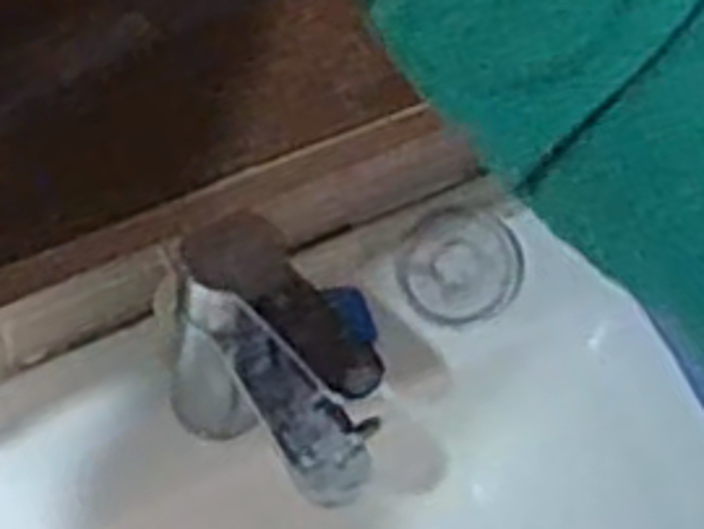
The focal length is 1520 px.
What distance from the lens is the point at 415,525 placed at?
2.926ft

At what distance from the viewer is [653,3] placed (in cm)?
25.1

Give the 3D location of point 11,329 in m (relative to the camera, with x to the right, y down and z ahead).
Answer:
(-0.176, 0.034, 0.783)

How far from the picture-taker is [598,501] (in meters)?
0.867

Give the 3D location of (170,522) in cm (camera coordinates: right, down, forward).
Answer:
(-10.3, 14.6, 87.6)

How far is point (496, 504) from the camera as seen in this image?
2.899ft

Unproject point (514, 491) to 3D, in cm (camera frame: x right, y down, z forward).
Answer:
(9.2, 12.8, 88.5)

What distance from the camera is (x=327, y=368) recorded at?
0.663 m

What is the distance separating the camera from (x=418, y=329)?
2.729 ft

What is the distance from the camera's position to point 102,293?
2.546 feet

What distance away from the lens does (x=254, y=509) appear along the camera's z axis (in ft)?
2.914

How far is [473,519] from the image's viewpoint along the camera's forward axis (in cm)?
88.4
